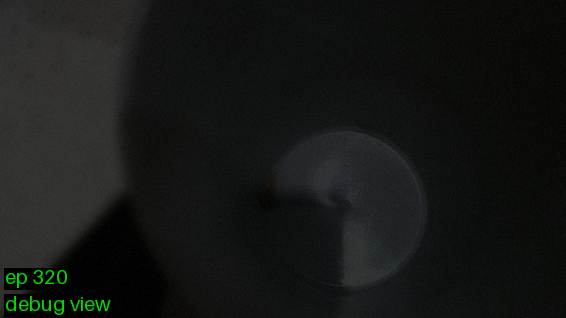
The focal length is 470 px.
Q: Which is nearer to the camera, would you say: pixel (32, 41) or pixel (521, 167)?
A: pixel (521, 167)
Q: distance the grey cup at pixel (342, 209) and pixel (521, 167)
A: around 6.5 cm
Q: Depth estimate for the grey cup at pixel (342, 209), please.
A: around 15.9 cm
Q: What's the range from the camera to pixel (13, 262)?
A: around 16.1 cm
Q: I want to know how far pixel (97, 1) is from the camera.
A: around 18.2 cm
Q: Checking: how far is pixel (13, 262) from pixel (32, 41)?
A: around 7.8 cm
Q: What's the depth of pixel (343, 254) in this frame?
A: around 15.6 cm
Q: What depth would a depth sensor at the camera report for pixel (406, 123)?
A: around 14.4 cm
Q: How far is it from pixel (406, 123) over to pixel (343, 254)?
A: around 4.8 cm
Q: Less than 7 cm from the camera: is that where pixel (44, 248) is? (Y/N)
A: N
